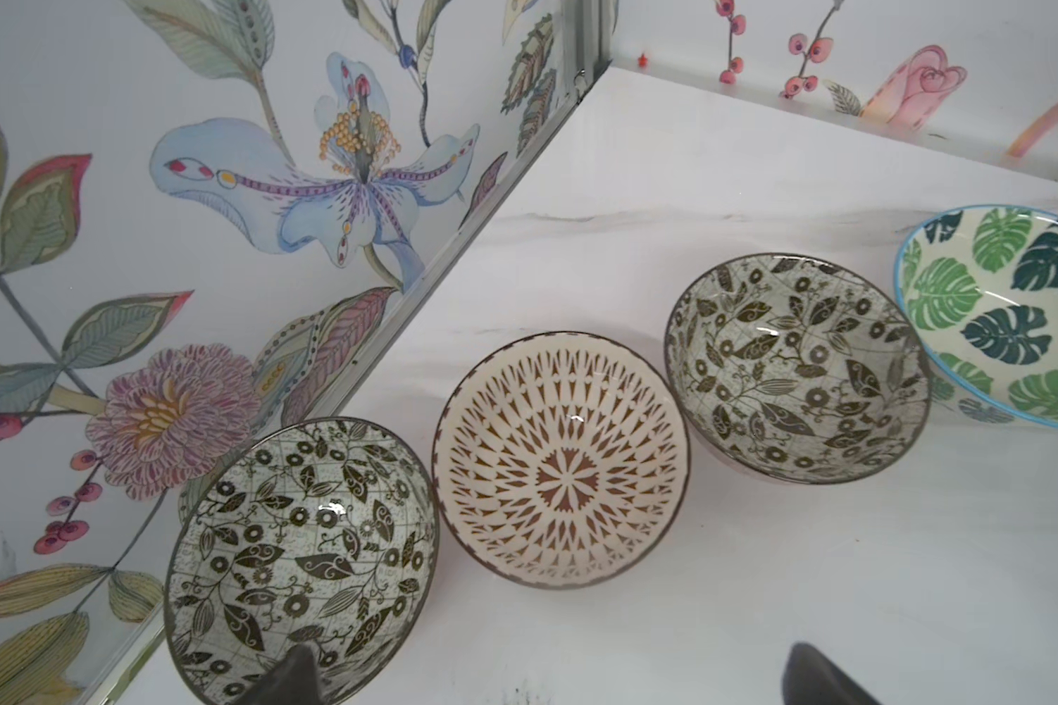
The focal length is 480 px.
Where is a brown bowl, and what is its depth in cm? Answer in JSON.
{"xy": [558, 463], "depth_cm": 25.3}
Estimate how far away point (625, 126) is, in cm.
38.7
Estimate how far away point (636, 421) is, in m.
0.240
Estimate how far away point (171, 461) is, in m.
0.286
